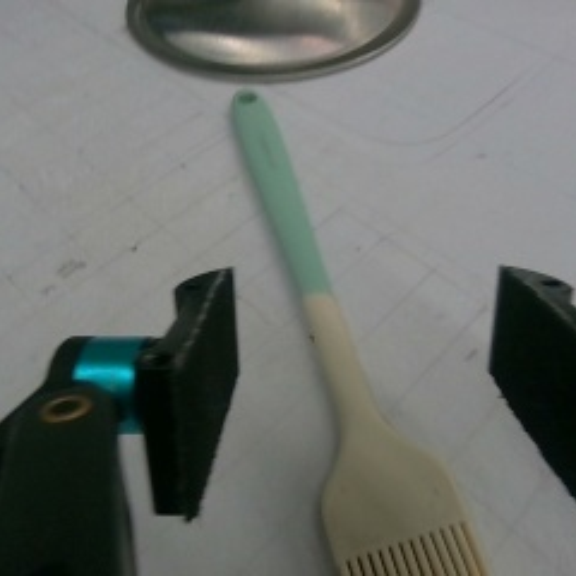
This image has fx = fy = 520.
Operator: Compare the depth of the green handle seen at (260, 138) and the spatula seen at (394, 517); which is closer to the camera?
Robot: spatula
Operator: gripper aperture needed for the green handle seen at (260, 138)? I need it in centimetres. Just the number.
Robot: 1.4
